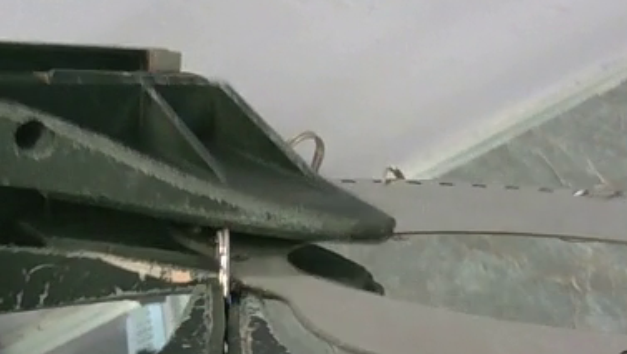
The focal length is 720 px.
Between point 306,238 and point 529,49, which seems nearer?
point 306,238

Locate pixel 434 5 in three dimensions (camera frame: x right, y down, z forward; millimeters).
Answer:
(105, -150, 659)

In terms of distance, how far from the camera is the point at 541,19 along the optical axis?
2.278 ft

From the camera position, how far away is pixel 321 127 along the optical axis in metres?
0.696

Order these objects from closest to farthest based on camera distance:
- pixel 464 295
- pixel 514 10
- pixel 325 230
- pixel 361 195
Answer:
pixel 325 230
pixel 361 195
pixel 464 295
pixel 514 10

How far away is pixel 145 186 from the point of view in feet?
0.512

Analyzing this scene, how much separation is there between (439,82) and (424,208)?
53.3cm

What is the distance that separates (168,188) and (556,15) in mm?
614

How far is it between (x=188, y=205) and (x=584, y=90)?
1.886 feet

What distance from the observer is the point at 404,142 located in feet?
2.391

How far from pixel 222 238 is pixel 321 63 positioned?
514mm

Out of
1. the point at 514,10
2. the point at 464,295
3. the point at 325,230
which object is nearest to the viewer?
the point at 325,230

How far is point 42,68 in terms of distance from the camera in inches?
7.69

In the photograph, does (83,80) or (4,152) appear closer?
(4,152)

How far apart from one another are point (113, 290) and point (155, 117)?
4.9cm

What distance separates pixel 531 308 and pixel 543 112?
0.215 meters

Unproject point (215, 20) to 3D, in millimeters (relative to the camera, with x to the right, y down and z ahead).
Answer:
(-84, -132, 612)

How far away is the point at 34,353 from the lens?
626 mm

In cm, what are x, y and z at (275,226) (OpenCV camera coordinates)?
(-0.8, 1.1, 15.4)

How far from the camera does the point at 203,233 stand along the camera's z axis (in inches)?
6.44

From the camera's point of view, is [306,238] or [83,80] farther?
[83,80]

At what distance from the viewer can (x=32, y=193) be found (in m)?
0.167

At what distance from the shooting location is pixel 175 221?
0.543 ft
